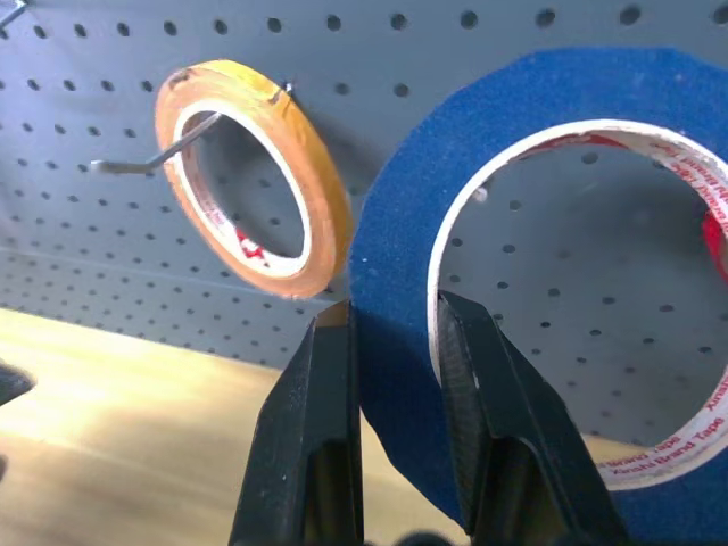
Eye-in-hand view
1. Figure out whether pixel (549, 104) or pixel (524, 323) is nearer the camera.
The closer one is pixel (549, 104).
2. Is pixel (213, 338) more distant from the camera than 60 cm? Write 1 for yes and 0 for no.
0
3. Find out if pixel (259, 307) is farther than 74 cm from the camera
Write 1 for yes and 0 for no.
0
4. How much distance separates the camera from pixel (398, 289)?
Its depth is about 9.5 cm.
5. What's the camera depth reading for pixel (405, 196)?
9.7 cm or so.
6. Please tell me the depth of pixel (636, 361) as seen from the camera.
The camera is 23.2 cm from pixel (636, 361).
